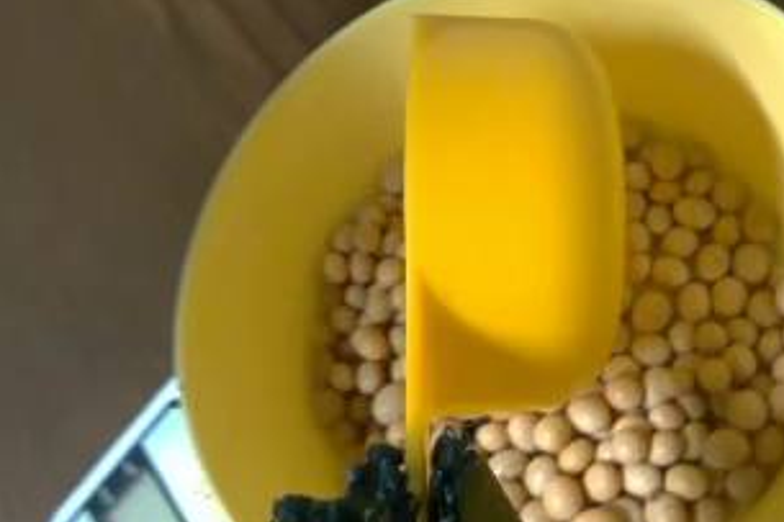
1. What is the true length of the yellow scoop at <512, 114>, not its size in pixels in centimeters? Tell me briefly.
Probably 6 cm.
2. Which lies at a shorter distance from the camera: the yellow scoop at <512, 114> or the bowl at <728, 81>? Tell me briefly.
It looks like the yellow scoop is nearer.
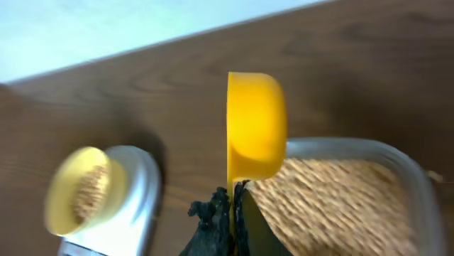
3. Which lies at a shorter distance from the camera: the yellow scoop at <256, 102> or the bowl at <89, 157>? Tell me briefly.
It looks like the yellow scoop is nearer.
